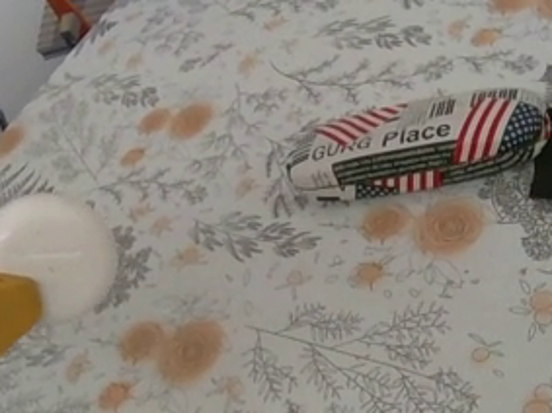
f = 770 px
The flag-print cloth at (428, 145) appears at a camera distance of 17.5 inches.
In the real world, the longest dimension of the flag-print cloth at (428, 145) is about 6.3 inches.
